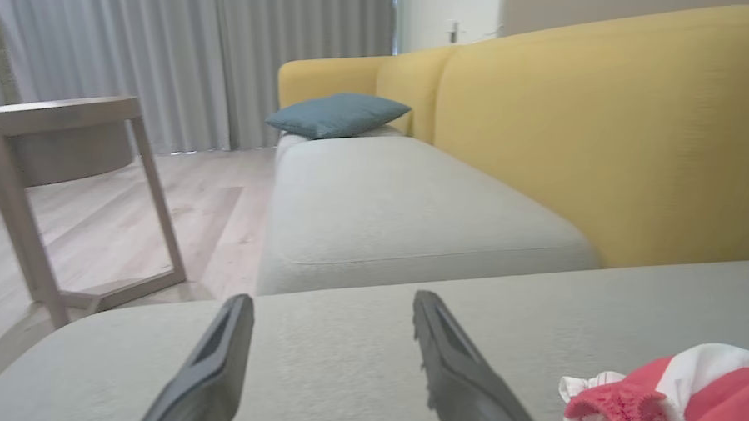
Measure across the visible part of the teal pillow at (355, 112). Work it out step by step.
Physical size ≈ 53.2 cm
Edges: (279, 129), (398, 103)
Size in pixels = √((398 − 279)² + (129 − 103)²) = 122 px
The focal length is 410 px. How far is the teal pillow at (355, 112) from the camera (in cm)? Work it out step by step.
Distance from the camera = focal length × physical size / size in pixels = 410 × 53.2 / 122 = 178.8 cm
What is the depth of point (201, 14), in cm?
320.5
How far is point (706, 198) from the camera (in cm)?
56.2
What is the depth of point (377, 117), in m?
1.705
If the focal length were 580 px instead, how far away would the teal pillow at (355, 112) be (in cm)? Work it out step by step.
Distance from the camera = focal length × physical size / size in pixels = 580 × 53.2 / 122 = 252.9 cm
